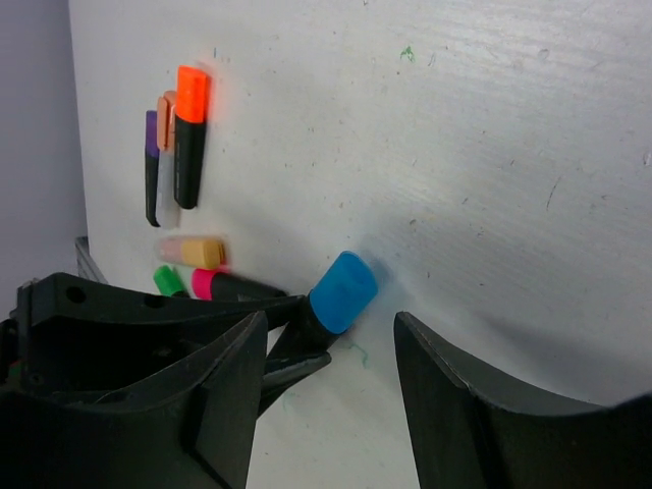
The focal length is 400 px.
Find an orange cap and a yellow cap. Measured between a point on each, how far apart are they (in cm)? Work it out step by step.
Orange cap: pixel (191, 78), depth ≈ 26.8 cm
Yellow cap: pixel (205, 254), depth ≈ 29.5 cm
Gap across the image ≈ 11.8 cm
Depth gap = 29.5 - 26.8 = 2.7 cm
Distance = √(gap across the image² + depth gap²) = √(11.8² + 2.7²) = 12.1 cm
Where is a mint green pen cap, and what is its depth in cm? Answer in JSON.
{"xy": [168, 282], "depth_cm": 37.0}
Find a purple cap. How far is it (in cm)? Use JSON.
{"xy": [150, 129], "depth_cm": 32.8}
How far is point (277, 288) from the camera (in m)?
0.261
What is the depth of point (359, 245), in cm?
20.2
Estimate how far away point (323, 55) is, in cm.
19.5
